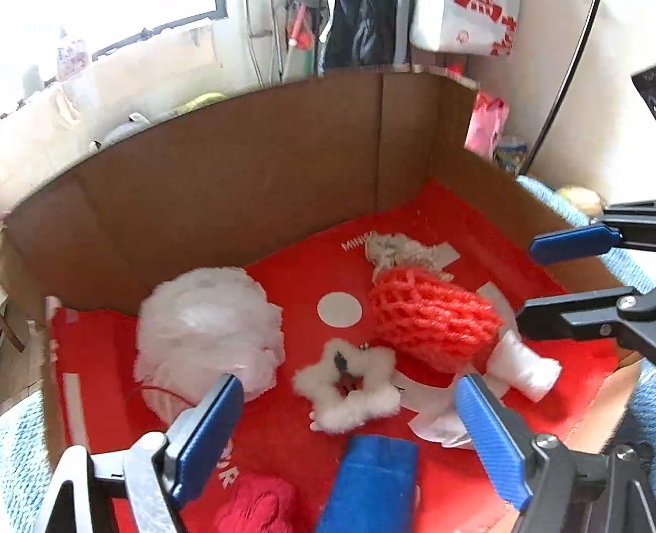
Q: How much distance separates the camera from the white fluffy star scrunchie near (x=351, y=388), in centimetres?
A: Approx. 17.4 cm.
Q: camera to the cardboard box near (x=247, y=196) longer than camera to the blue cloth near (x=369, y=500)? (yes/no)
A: Yes.
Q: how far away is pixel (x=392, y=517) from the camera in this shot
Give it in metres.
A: Approx. 0.116 m.
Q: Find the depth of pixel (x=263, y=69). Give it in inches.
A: Approx. 52.7 in.
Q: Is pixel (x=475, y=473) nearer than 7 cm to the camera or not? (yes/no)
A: No.
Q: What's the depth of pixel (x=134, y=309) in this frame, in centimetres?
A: Approx. 21.5 cm.
